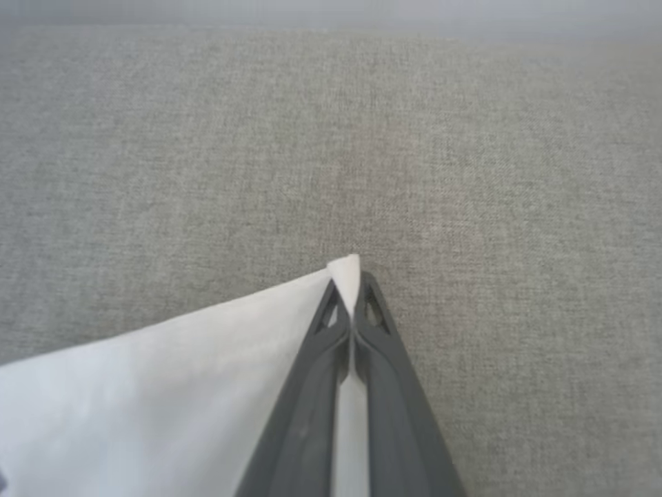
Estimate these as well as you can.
**Question:** How far off is pixel column 241, row 161 from pixel column 593, row 329, in mm? Answer in JSON.
**Answer:** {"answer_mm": 127}

**Question:** Find the real distance, not the image one, between pixel column 287, row 239 and pixel column 485, row 400. [mm] Answer in JSON.
**Answer:** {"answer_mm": 76}

**Question:** I want to know how far pixel column 47, row 463 is from the camera. [mm] Answer in JSON.
**Answer:** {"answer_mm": 98}

**Question:** How far is pixel column 526, row 157 from me, looking through this camera, in mm? Answer in JSON.
**Answer:** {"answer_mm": 116}

**Question:** From this vantage point, how far off is pixel column 434, row 395, in mm? Answer in JSON.
**Answer:** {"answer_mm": 91}

**Question:** What is the depth value of pixel column 241, row 161, in mm? Answer in JSON.
**Answer:** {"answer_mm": 120}

**Question:** Distance of pixel column 593, row 329 from the lens, in mm? Answer in JSON.
**Answer:** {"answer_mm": 95}

**Question:** Not the pixel distance, the real one: how far is pixel column 434, row 395 from pixel column 47, row 463, in mm? Answer in JSON.
**Answer:** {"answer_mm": 116}

